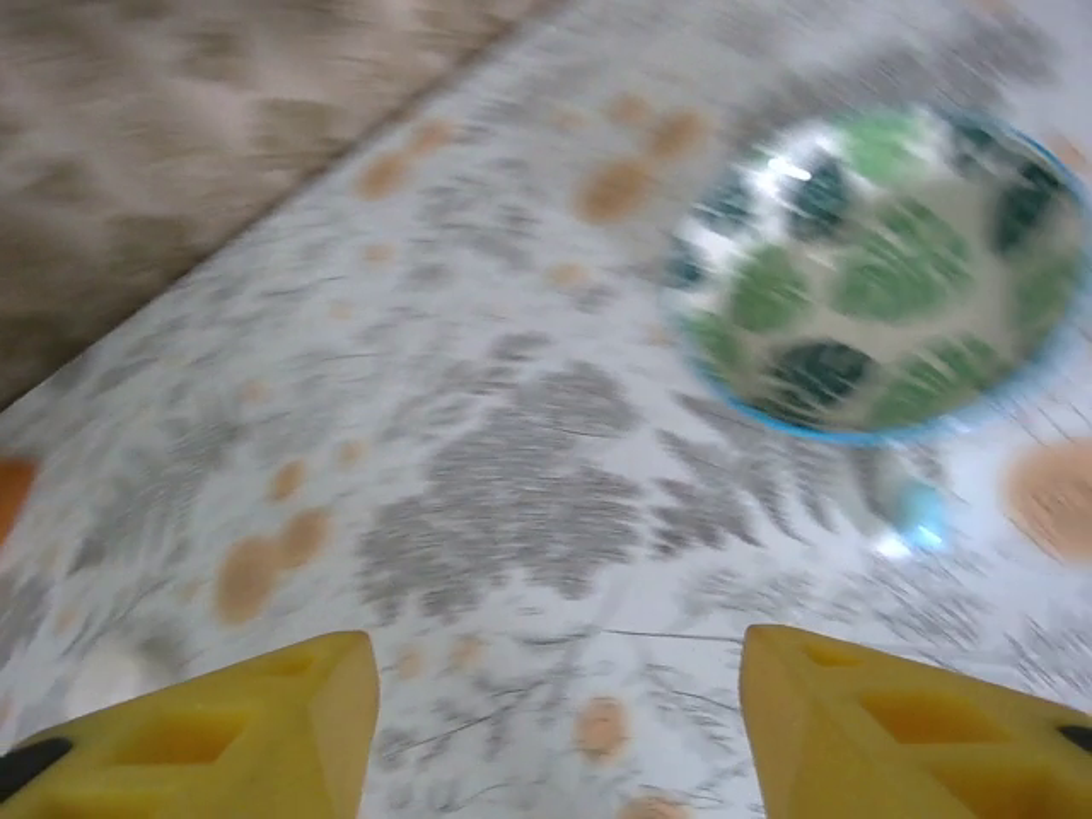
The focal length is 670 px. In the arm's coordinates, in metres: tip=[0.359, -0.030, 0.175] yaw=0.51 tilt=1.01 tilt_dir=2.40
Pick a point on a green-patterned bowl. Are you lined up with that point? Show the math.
Green-patterned bowl: pixel (877, 273)
Going straight down, the gripper lands at: (774, 721)
Error right in the picture ~ 0.066 m
Error up in the picture ~ 0.150 m
Picture right, in the arm's axes = (cos(yaw), sin(yaw)) = (cos(0.51), sin(0.51)) = (0.873, 0.488)
Picture up, in the arm's axes = (-sin(yaw), cos(yaw)) = (-0.488, 0.873)
Move = error right * picture right + error up * picture up = 0.066 * (0.873, 0.488) + 0.150 * (-0.488, 0.873) = (-0.016, 0.163) m
New position = tip + move = (0.359, -0.030) + (-0.016, 0.163) = (0.343, 0.133) m
Distance to move = sqrt((-0.016)**2 + 0.163**2) = 0.164 m
Lined up (within 0.02 m)? 0.164 >= 0.02, so no
